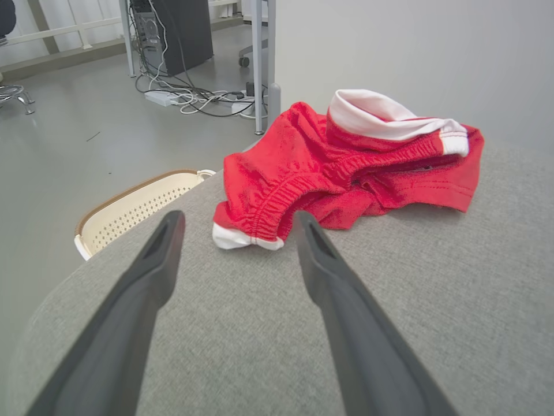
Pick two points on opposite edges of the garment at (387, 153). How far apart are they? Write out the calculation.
True size ≈ 20.9 cm
Edges: (224, 187), (481, 134)
Size in pixels = √((481 − 224)² + (187 − 134)²) = 262 px
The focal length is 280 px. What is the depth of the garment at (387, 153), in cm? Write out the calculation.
Distance from the camera = focal length × true size / size in pixels = 280 × 20.9 / 262 = 22.3 cm
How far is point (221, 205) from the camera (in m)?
0.225
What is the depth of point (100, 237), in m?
0.588
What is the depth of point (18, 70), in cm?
191.8
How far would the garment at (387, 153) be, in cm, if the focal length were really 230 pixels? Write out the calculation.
Distance from the camera = focal length × true size / size in pixels = 230 × 20.9 / 262 = 18.3 cm
